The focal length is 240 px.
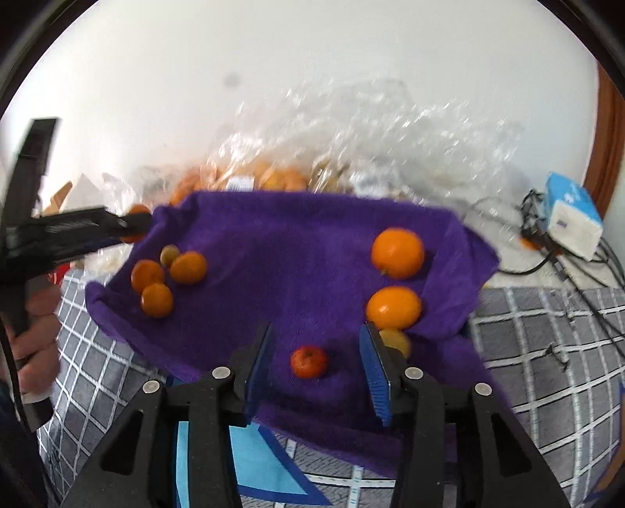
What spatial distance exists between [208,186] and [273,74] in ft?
0.661

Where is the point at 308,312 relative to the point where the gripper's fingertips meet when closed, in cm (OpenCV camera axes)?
(-0.7, -0.1, 5.3)

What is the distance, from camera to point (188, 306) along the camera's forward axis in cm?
20.0

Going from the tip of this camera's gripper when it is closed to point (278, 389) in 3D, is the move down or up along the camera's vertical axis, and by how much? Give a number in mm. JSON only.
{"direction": "down", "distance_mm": 45}

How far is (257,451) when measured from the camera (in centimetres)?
11.7

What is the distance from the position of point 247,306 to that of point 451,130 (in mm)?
295

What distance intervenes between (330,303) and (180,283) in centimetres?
14.8

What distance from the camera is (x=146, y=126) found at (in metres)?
0.358

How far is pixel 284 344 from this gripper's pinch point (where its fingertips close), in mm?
48

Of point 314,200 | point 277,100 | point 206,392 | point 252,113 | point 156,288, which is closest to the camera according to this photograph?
point 206,392

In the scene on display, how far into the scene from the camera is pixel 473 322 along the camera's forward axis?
15.8 cm

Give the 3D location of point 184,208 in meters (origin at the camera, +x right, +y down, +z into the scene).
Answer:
(-0.176, -0.077, 0.279)

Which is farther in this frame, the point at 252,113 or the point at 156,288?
the point at 252,113

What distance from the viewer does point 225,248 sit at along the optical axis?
0.822ft

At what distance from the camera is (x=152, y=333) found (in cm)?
17.8

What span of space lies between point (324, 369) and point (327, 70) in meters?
0.366

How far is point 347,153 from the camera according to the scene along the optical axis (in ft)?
0.896

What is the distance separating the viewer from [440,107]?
211mm

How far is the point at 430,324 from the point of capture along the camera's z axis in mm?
146

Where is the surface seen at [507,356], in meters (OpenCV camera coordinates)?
(0.142, 0.068, 0.129)

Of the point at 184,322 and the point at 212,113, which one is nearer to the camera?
the point at 184,322

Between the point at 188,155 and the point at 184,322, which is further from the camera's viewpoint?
the point at 188,155

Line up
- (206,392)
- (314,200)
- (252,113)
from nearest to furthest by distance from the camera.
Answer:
(206,392)
(314,200)
(252,113)

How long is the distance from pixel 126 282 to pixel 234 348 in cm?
16.0

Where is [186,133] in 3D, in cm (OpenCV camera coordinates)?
(-25.5, -25.9, 36.7)

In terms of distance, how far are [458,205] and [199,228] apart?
32.4 cm

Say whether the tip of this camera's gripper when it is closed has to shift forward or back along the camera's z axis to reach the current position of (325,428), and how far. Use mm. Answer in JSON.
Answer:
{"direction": "back", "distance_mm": 32}
